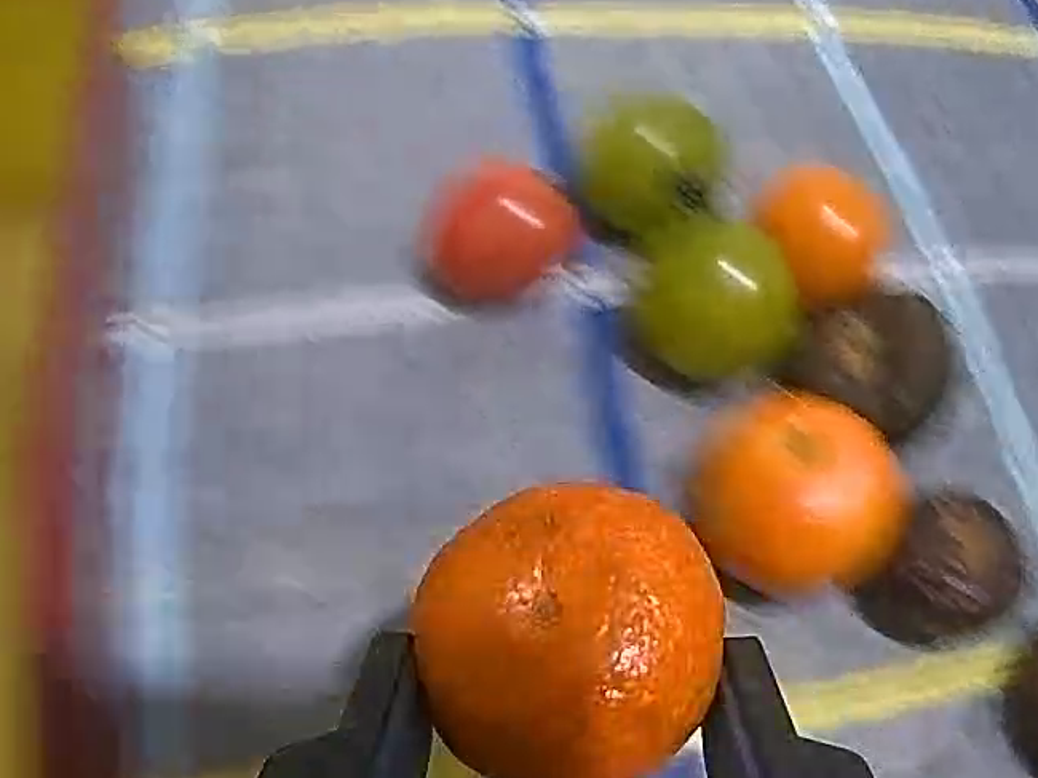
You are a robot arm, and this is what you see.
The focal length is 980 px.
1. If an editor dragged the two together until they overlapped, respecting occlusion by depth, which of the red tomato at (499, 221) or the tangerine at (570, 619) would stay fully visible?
The tangerine
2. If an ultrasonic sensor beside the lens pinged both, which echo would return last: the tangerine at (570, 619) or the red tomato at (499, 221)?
The red tomato
